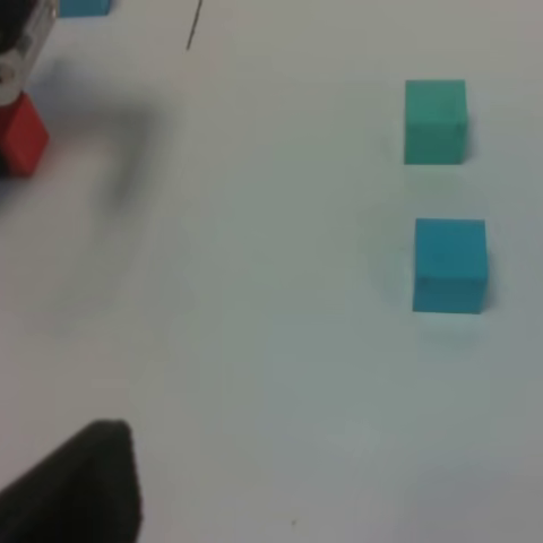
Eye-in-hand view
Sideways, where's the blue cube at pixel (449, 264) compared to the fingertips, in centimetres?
Best guess: 6.1 centimetres right.

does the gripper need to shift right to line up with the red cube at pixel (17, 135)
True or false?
false

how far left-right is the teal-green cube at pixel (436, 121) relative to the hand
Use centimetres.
Maybe 6.5 centimetres right.

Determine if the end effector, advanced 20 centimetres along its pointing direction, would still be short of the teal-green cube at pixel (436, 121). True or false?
true

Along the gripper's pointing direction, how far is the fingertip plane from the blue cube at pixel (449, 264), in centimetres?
Roughly 25.0 centimetres.

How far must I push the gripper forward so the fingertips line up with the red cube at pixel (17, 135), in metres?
I'd say 0.370 metres.

